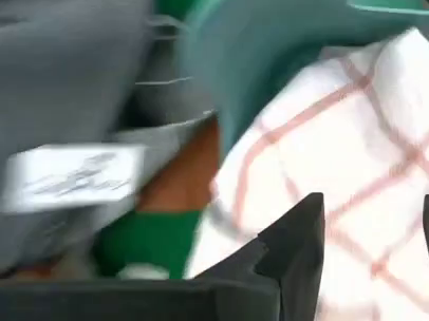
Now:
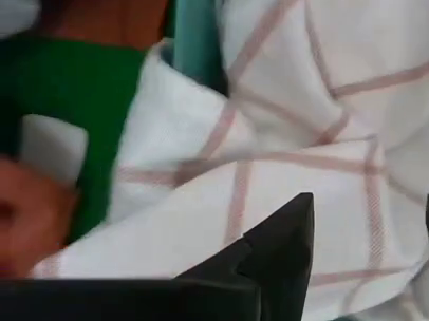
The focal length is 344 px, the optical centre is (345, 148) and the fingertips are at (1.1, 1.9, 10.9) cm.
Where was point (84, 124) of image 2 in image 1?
[164, 263]
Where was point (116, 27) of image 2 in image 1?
[184, 197]
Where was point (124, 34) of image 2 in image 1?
[188, 201]
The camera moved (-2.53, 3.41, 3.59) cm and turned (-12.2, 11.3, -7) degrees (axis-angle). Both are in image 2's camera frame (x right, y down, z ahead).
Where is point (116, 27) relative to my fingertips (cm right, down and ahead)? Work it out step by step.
In image 1: (184, 197)
Lens distortion: small
Corrected for the turn = (184, 197) rotated by (12.2, -11.3, 7) degrees = (91, 98)
Parallax in y = 98 - 27 = 71 px
Pixels from centre = 98 - 148 = -50 px
Depth = (focal length × move down - pixels from centre × move ahead) / parallax = (344 × 3.41 - (-50) × 3.59) / 71 = (1173.04 - (-179.5)) / 71 = 1352.54 / 71 = 19.0 cm
Right of the camera ≈ -12.8 cm
Down from the camera ≈ -6.8 cm
From the fingertips = (right, down, depth) - fingertips = (-12.8, -6.8, 19.0) - (1.1, 1.9, 10.9) = (-13.9, -8.7, 8.1) cm
Would closing now pinch that exact spot? no
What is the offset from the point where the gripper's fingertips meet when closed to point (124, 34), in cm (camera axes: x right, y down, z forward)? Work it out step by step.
In image 1: (188, 201)
Lens distortion: small
Corrected for the turn = (188, 201) rotated by (12.2, -11.3, 7) degrees = (96, 103)
Parallax in y = 103 - 34 = 69 px
Pixels from centre = 103 - 148 = -45 px
Depth = (focal length × move down - pixels from centre × move ahead) / parallax = (344 × 3.41 - (-45) × 3.59) / 69 = (1173.04 - (-161.55)) / 69 = 1334.59 / 69 = 19.3 cm
Right of the camera ≈ -12.6 cm
Down from the camera ≈ -6.5 cm
From the fingertips = (right, down, depth) - fingertips = (-12.6, -6.5, 19.3) - (1.1, 1.9, 10.9) = (-13.7, -8.4, 8.4) cm
Would closing now pinch that exact spot? no
